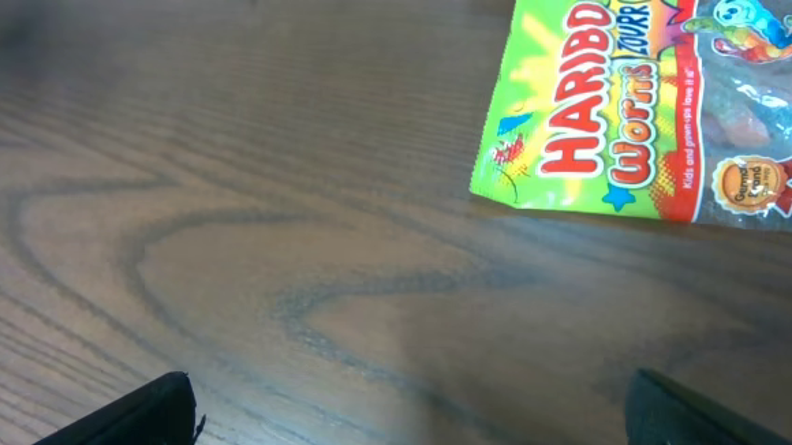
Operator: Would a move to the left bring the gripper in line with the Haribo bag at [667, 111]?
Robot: Nope.
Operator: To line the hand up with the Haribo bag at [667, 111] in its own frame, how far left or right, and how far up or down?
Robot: Right by 11.1 cm; up by 4.5 cm.
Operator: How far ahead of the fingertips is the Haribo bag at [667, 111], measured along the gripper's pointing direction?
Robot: Approximately 12.1 cm.
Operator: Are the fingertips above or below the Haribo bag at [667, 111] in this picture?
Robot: Below.
